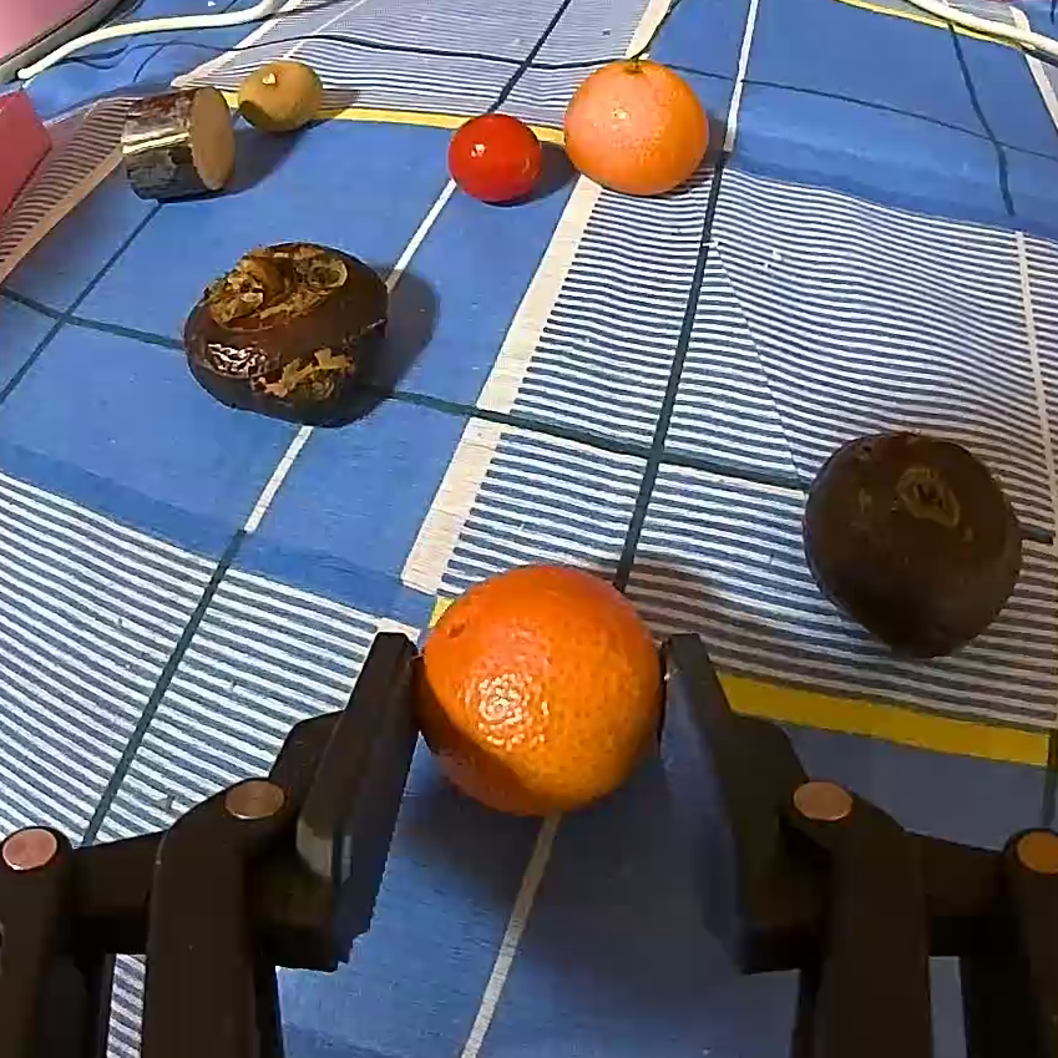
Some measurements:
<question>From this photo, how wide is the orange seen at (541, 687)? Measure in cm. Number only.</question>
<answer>3.6</answer>
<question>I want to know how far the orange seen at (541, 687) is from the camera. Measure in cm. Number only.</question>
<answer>10.0</answer>
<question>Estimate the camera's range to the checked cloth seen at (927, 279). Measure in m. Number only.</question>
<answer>0.184</answer>
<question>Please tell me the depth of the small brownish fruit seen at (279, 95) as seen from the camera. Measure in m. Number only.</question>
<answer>0.224</answer>
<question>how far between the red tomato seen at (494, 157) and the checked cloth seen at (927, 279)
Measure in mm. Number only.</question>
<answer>122</answer>
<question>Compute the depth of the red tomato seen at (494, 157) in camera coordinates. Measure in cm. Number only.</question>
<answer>19.7</answer>
